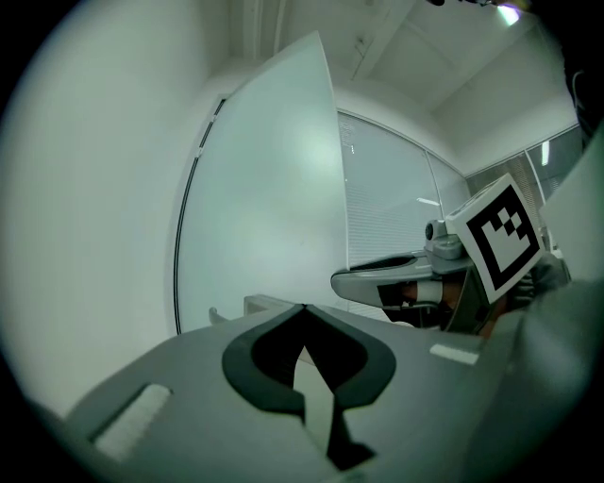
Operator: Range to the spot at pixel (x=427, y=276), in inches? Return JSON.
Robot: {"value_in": 3.7}
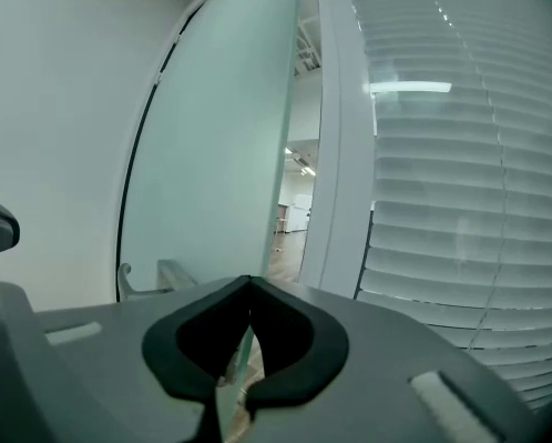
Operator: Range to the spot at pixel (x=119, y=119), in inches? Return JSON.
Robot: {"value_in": 22.1}
